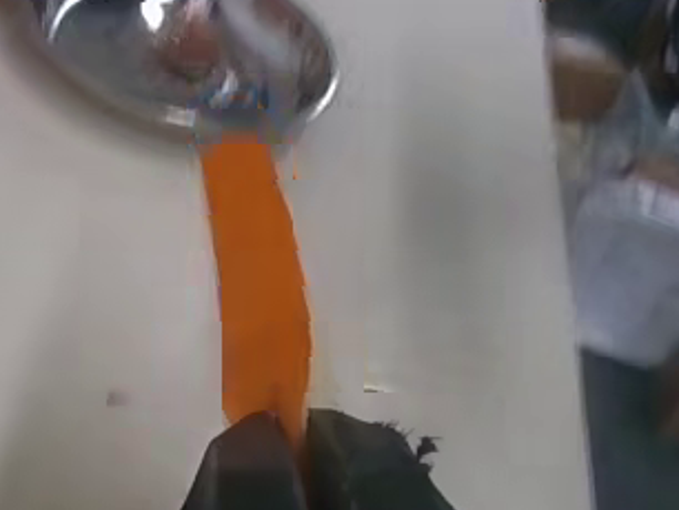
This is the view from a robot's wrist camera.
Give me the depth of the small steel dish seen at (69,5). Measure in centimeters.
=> 38.4 centimeters.
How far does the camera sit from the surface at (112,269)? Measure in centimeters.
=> 29.6 centimeters.
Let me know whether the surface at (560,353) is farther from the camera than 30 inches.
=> No.
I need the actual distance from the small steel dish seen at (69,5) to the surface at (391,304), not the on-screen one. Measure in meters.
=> 0.192 meters.
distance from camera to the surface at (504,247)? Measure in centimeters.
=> 40.5 centimeters.
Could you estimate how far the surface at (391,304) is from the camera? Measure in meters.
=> 0.344 meters.
